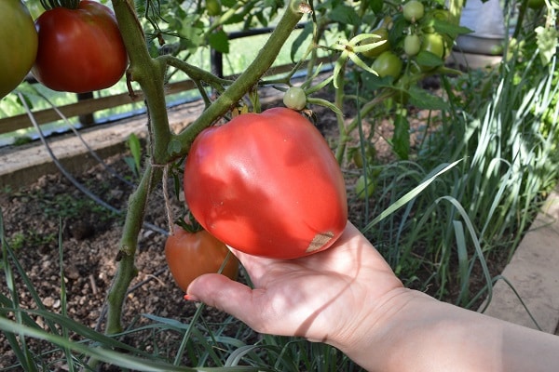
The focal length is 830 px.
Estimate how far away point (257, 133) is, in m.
0.532
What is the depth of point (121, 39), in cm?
52.5
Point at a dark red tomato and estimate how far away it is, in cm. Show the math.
Pixel: (266, 185)
Edges: (190, 150), (345, 222)
Apparent size = √((345 − 190)² + (222 − 150)²) = 171 px
Physical size ≈ 11.0 cm
Depth = focal length × physical size / apparent size = 830 × 11.0 / 171 = 53.4 cm
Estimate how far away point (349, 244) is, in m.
0.634
